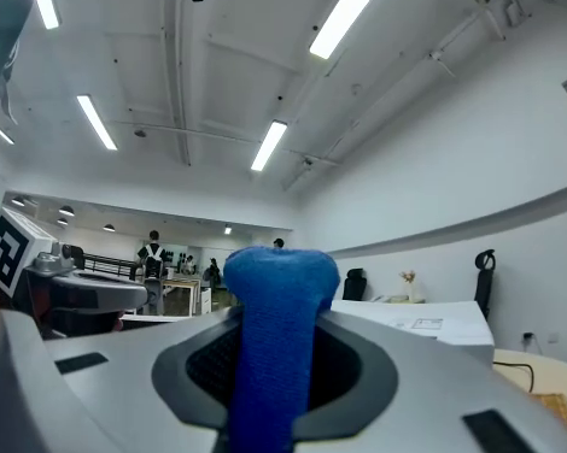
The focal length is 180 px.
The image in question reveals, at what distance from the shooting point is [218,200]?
3904 millimetres

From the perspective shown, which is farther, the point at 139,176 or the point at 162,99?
the point at 139,176

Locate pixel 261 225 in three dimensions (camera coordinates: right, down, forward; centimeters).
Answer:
(-51.9, -1.1, 421.4)

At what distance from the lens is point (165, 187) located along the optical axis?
3.493 m

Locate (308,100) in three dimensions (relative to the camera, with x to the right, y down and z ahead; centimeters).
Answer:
(34.1, -166.7, 209.6)

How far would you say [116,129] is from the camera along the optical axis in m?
2.531

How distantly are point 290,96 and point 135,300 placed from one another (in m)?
2.754

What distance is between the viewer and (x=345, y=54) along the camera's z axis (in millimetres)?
1461

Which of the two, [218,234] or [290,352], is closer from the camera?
[290,352]

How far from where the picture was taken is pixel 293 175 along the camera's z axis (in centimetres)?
404.0

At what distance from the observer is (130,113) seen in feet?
7.741

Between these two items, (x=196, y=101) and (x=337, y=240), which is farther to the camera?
(x=337, y=240)

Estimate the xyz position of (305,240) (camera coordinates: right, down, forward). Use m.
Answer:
(0.513, 0.321, 4.156)

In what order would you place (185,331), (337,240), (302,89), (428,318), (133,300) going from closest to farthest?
(185,331)
(133,300)
(428,318)
(302,89)
(337,240)

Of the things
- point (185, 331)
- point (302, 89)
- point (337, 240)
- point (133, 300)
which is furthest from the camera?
point (337, 240)

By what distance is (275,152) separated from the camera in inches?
131.09

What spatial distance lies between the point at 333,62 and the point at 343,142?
1.278 meters

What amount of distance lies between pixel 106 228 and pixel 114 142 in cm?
300.7

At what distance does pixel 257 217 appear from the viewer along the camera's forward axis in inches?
165.20

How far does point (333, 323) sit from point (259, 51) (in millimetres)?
2539

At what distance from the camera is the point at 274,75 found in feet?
6.268

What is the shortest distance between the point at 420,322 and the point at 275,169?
397.8cm

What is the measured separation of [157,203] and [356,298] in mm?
4150
